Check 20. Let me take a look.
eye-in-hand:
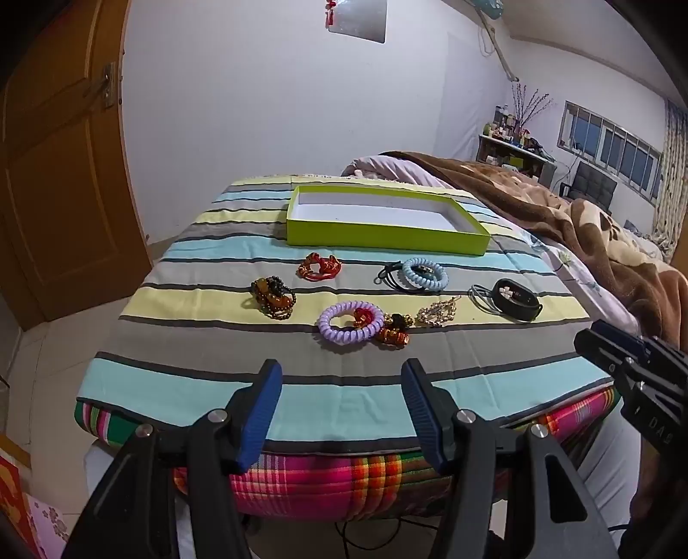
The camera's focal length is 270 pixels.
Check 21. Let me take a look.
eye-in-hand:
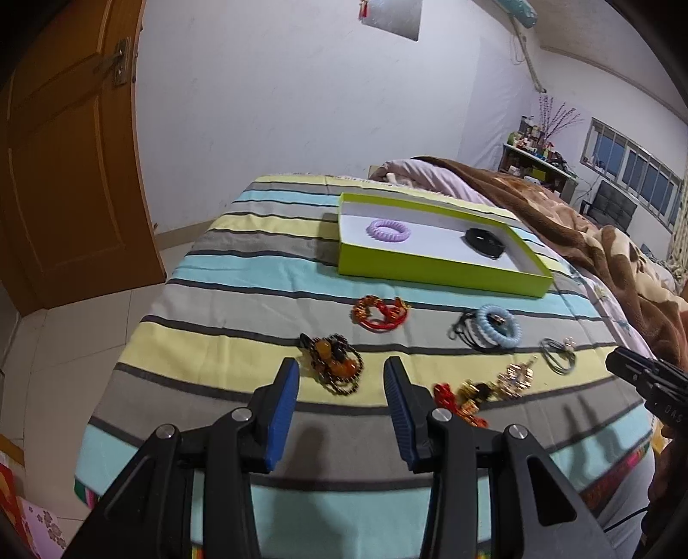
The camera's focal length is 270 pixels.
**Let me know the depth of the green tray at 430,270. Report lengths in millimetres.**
249 mm

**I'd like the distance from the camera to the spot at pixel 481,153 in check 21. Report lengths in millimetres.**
1767 mm

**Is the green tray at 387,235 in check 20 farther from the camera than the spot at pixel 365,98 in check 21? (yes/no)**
no

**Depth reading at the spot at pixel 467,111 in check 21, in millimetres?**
1417 mm

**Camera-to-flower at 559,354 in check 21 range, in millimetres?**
203 mm

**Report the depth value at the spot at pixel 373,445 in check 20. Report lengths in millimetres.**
141 mm

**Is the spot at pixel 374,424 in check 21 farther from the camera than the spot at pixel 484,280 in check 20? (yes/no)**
no

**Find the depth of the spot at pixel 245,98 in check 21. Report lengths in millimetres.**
889 mm

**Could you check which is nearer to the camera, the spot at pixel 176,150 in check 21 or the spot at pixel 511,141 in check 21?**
the spot at pixel 176,150 in check 21

